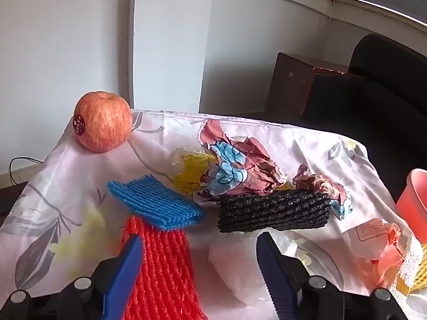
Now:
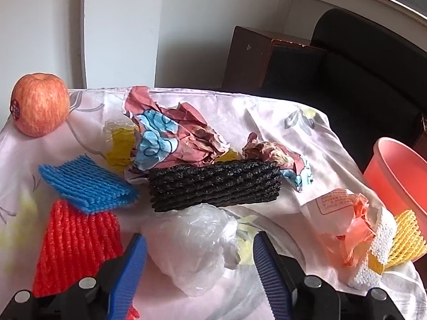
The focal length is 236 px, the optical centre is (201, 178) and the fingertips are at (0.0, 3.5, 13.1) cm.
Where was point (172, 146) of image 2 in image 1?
[243, 176]
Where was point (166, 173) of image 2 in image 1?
[236, 199]
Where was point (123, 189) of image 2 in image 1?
[195, 211]
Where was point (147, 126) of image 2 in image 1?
[221, 157]
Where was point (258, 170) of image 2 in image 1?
[313, 201]
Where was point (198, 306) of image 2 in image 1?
[254, 316]
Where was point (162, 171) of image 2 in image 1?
[232, 197]
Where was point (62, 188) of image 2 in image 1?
[135, 205]
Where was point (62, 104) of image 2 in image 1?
[127, 124]
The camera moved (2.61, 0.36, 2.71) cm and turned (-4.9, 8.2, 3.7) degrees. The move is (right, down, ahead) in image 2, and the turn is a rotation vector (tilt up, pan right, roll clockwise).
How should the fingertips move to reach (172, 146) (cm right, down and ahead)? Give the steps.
Match in image 1: (243, 176)
Lens distortion: small
With the camera's turn undone = (243, 176) rotated by (4.9, -8.2, -3.7) degrees = (208, 154)
Shift in x = 208 − 172 = 36 px
Pixels from centre = 208 − 201 = 7 px
Depth = (focal length × move right − pixels from centre × move ahead) ÷ shift = (236 × 2.61 − 7 × 2.71) ÷ 36 = (615.96 − 18.97) ÷ 36 = 596.99 ÷ 36 = 16.6 cm
Right of the camera = (x − centre x) × depth ÷ focal length = (172 − 201) × 16.6 ÷ 236 = -2.0 cm
Down from the camera = (y − centre y) × depth ÷ focal length = (146 − 178) × 16.6 ÷ 236 = -2.3 cm
Offset = (right, down, depth) − fingertips = (-2.0, -2.3, 16.6) − (0.0, 3.5, 13.1) = (-2.0, -5.8, 3.5) cm
Would closing now pinch that exact spot? no
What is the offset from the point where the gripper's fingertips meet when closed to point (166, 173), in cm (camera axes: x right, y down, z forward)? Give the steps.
Match in image 1: (236, 199)
Lens distortion: small
With the camera's turn undone = (236, 199) rotated by (4.9, -8.2, -3.7) degrees = (203, 177)
Shift in x = 203 − 166 = 37 px
Pixels from centre = 203 − 201 = 2 px
Depth = (focal length × move right − pixels from centre × move ahead) ÷ shift = (236 × 2.61 − 2 × 2.71) ÷ 37 = (615.96 − 5.42) ÷ 37 = 610.54 ÷ 37 = 16.5 cm
Right of the camera = (x − centre x) × depth ÷ focal length = (166 − 201) × 16.5 ÷ 236 = -2.4 cm
Down from the camera = (y − centre y) × depth ÷ focal length = (173 − 178) × 16.5 ÷ 236 = -0.3 cm
Offset = (right, down, depth) − fingertips = (-2.4, -0.3, 16.5) − (0.0, 3.5, 13.1) = (-2.4, -3.8, 3.4) cm
Would closing now pinch that exact spot? no
